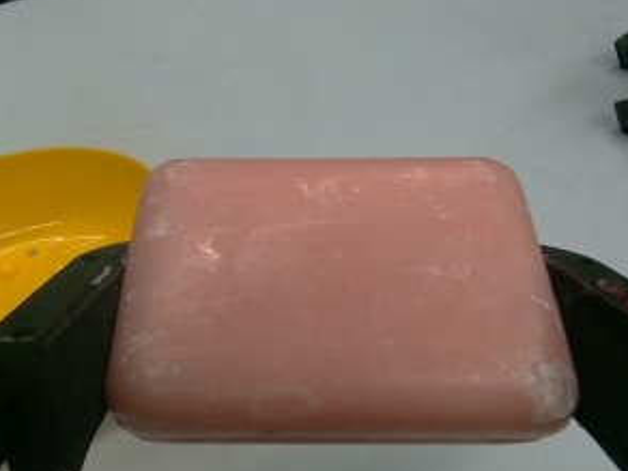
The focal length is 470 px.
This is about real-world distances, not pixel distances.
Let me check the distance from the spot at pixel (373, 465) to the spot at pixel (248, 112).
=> Approximately 8.0 in
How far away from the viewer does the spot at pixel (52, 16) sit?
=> Approximately 12.8 in
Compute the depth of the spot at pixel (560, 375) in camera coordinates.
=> Approximately 2.9 in
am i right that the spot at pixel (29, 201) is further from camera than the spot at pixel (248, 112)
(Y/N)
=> N
